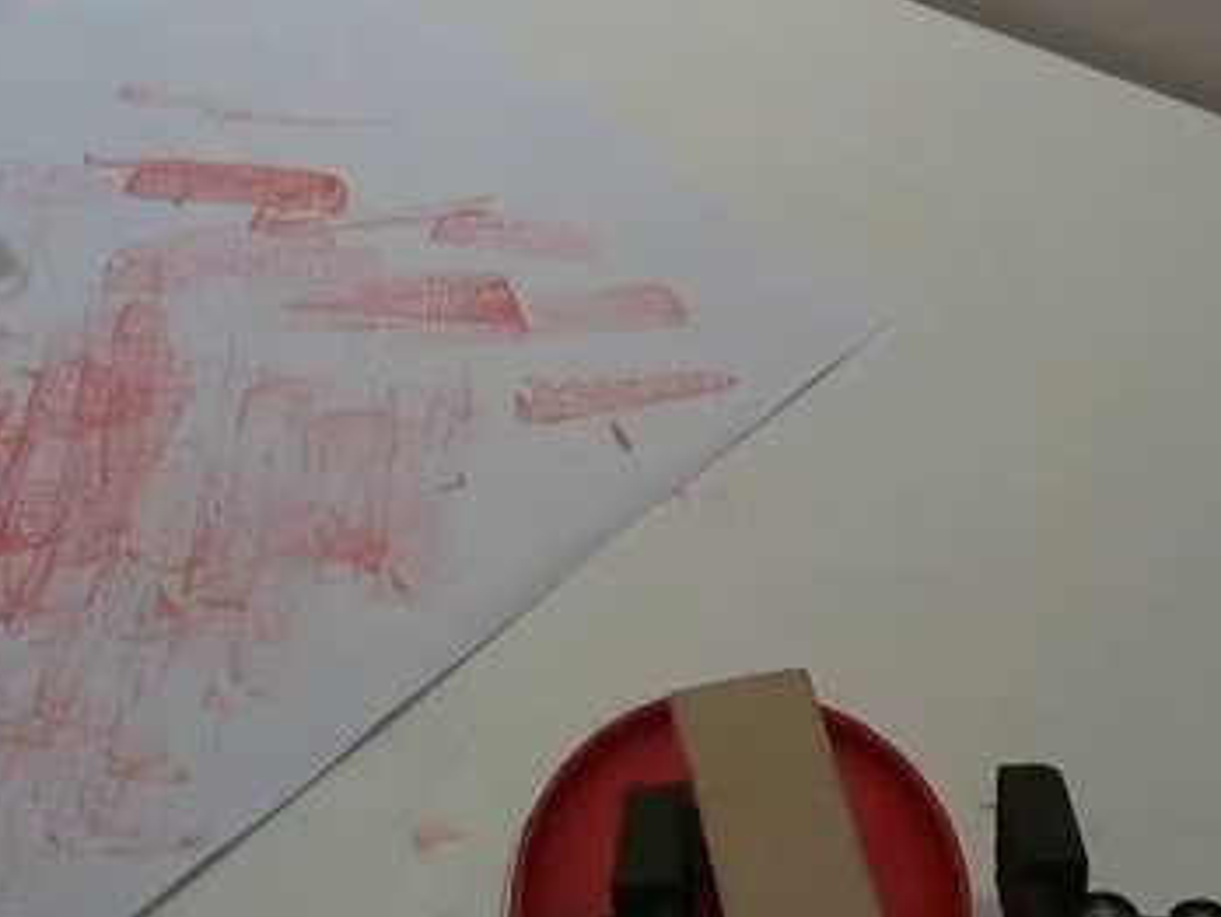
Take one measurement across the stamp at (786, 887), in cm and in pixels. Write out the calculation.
Real span ≈ 1.8 cm
Endpoints: (720, 902), (867, 871)
Span in pixels = √((867 − 720)² + (902 − 871)²) = 150 px
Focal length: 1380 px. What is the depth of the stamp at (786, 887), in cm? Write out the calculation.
Distance = focal length × real span ÷ span in pixels = 1380 × 1.8 ÷ 150 = 16.6 cm
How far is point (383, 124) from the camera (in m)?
0.31
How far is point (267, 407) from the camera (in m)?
0.25
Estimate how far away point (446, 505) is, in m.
0.24
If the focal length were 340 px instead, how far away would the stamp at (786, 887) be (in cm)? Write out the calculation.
Distance = focal length × real span ÷ span in pixels = 340 × 1.8 ÷ 150 = 4.1 cm
